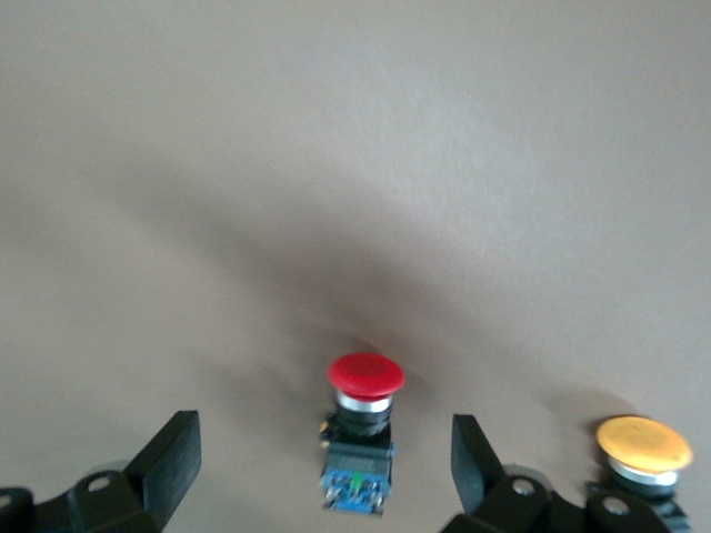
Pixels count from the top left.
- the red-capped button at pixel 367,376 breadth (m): 0.04
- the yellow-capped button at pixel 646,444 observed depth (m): 0.21
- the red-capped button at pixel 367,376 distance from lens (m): 0.22
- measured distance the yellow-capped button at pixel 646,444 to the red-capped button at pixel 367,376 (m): 0.14
